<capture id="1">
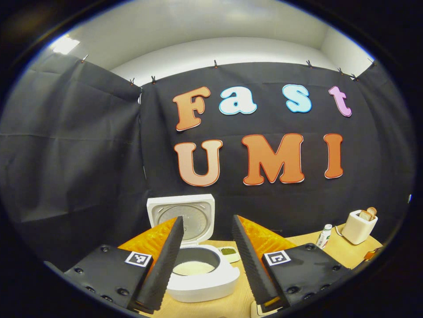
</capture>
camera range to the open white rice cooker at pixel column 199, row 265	432 millimeters
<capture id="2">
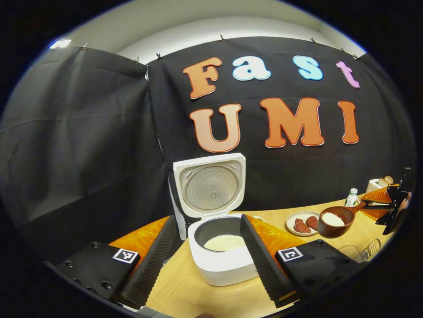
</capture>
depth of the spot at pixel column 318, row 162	626 millimeters
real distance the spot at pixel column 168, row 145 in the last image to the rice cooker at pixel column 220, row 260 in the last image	900 millimeters
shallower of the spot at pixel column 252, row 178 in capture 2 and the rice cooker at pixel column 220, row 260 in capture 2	the rice cooker at pixel column 220, row 260 in capture 2
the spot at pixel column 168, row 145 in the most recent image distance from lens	997 millimeters
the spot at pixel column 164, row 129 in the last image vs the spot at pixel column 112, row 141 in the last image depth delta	377 millimeters
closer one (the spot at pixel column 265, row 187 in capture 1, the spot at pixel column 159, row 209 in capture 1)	the spot at pixel column 159, row 209 in capture 1
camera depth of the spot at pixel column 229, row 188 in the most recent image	503 millimeters
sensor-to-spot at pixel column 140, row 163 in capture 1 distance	980 millimeters
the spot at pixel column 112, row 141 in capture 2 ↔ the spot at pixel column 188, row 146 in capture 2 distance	519 millimeters
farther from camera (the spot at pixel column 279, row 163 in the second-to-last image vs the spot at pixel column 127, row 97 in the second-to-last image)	the spot at pixel column 127, row 97 in the second-to-last image
